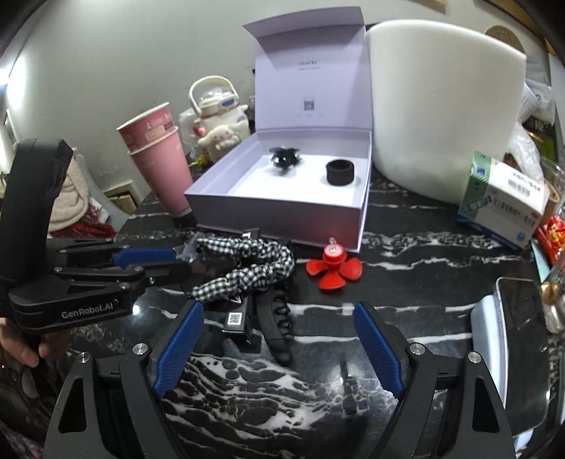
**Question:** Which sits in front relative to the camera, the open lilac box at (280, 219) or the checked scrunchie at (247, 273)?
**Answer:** checked scrunchie

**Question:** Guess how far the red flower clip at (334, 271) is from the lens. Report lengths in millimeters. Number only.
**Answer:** 206

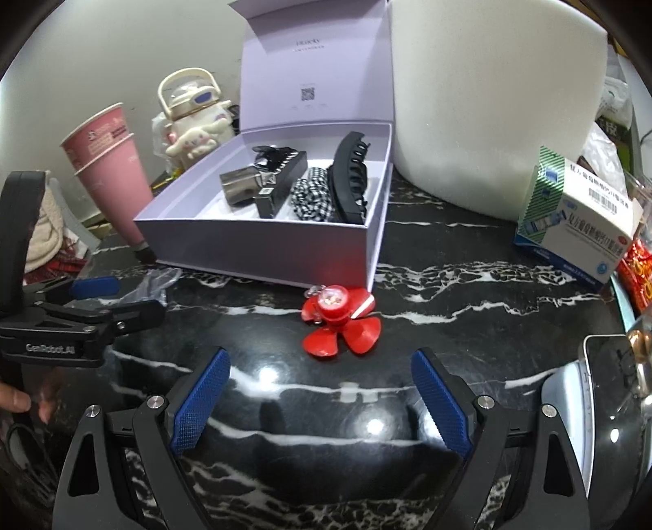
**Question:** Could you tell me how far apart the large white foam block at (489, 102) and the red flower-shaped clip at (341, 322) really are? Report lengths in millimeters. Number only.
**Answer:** 221

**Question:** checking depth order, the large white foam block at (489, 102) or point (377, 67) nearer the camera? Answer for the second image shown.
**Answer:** large white foam block at (489, 102)

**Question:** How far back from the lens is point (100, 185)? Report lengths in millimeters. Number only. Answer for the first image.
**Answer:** 883

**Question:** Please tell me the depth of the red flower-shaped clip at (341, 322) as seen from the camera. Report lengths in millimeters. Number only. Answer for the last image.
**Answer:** 142

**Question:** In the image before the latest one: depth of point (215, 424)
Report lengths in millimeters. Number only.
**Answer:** 119

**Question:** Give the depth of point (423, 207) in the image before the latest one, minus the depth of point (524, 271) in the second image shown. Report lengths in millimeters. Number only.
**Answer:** 97

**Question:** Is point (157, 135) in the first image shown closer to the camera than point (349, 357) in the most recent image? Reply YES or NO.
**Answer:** NO

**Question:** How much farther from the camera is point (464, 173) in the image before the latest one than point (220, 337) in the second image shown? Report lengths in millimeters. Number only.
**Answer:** 51

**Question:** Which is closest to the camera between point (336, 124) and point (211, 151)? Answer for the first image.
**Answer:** point (336, 124)

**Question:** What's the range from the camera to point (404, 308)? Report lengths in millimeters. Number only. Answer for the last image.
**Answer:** 161

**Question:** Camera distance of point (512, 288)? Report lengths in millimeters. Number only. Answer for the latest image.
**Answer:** 155

